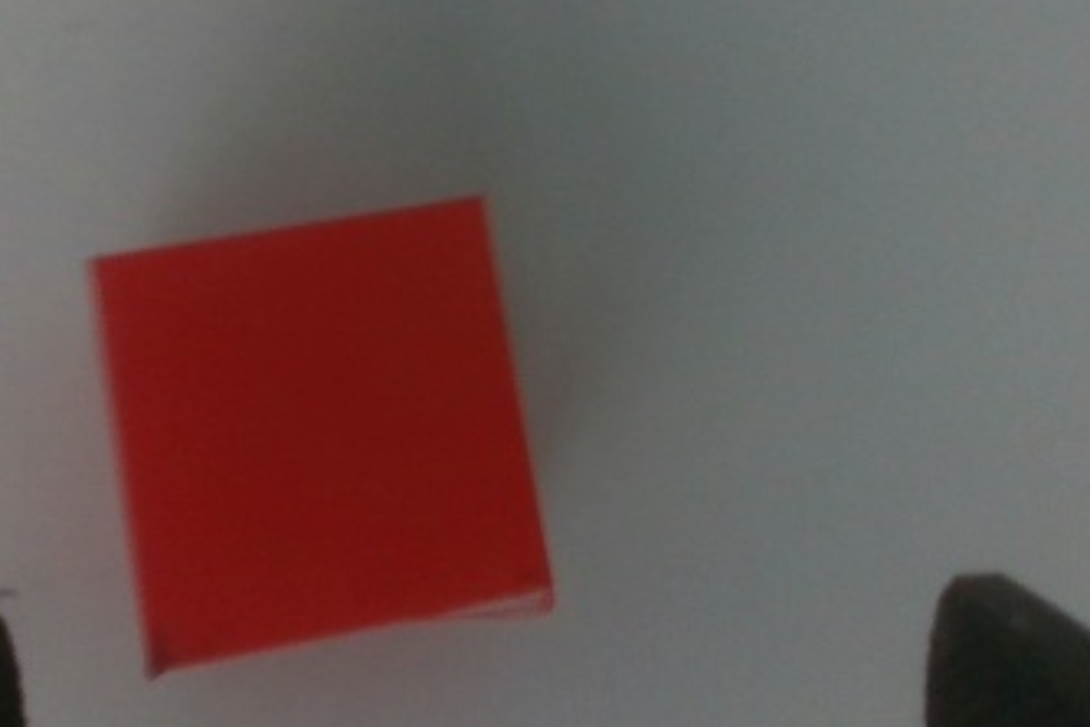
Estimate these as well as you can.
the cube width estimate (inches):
1.9
